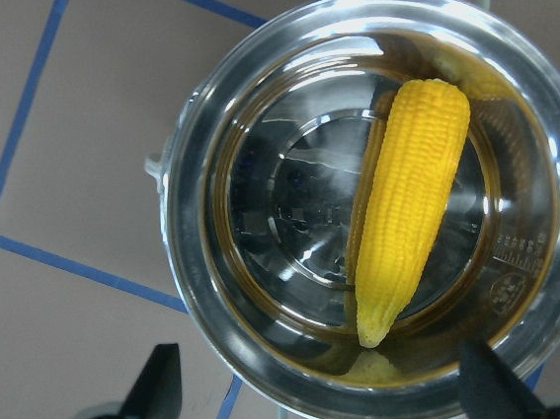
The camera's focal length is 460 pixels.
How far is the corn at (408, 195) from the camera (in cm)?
29.8
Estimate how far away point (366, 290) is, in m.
0.300
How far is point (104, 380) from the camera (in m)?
0.382
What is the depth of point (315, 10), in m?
0.238
